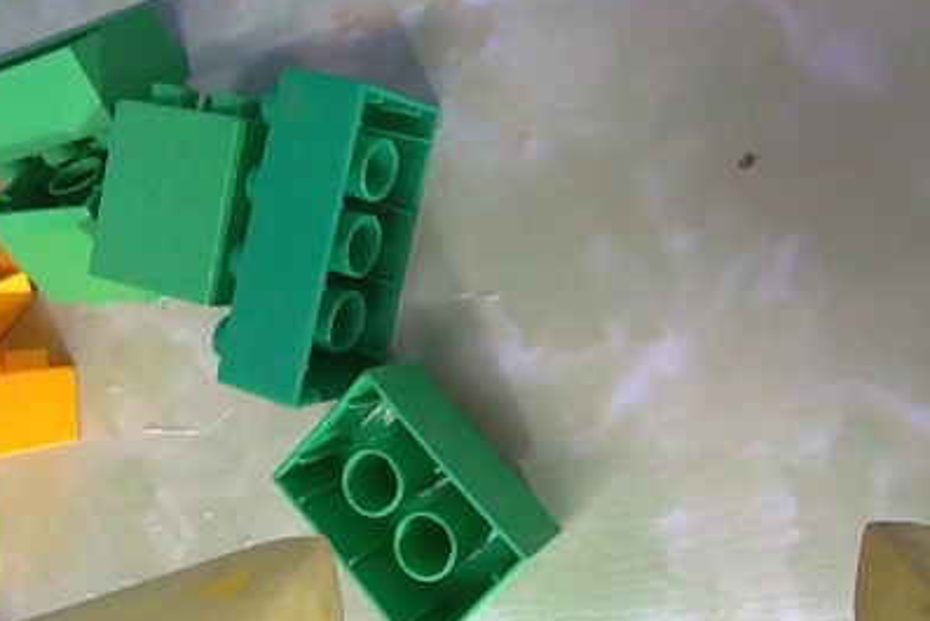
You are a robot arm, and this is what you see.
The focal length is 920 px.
Q: In this frame rotated by 180 degrees, is the green brick at [50, 97] to the right or left of the green lego at [415, 497]?
A: Right.
Q: Which side of the green brick at [50, 97] is the midpoint between the green brick at [50, 97] and the green lego at [415, 497], left or right?
A: Right.
